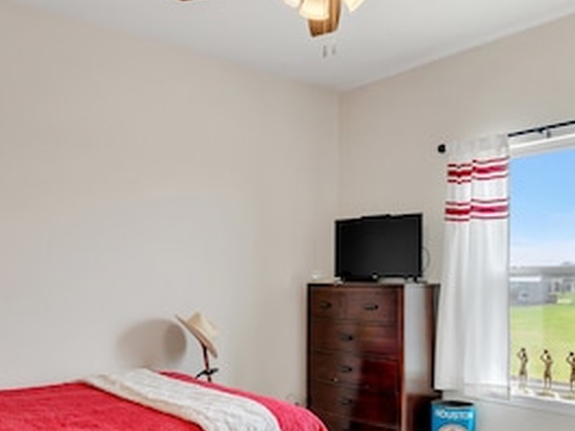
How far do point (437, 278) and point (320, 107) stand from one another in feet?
5.40

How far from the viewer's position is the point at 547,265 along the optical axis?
12.1 ft

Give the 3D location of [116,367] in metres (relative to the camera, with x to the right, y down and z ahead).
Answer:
(-1.03, 0.92, 3.66)

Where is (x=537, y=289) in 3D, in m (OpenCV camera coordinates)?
(1.46, 0.45, 3.74)

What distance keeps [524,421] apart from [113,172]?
284 centimetres

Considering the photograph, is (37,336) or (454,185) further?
(454,185)

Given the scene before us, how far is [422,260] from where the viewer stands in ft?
13.5

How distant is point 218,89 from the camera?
435 centimetres

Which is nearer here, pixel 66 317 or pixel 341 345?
pixel 66 317

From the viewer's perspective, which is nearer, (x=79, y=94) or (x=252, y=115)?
(x=79, y=94)

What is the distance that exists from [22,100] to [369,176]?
8.03ft

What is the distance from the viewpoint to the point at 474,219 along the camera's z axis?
389cm

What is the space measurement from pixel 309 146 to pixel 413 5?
1.51 m

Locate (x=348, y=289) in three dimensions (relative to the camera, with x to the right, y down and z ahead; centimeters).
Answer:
(40, 50, 419)

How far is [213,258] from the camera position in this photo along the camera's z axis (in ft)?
13.8

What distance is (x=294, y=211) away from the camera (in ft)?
15.4

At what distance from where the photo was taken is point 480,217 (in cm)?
387

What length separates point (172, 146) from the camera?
13.4 ft

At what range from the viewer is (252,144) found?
450cm

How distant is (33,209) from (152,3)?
1.29m

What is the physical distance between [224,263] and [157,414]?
1.78m
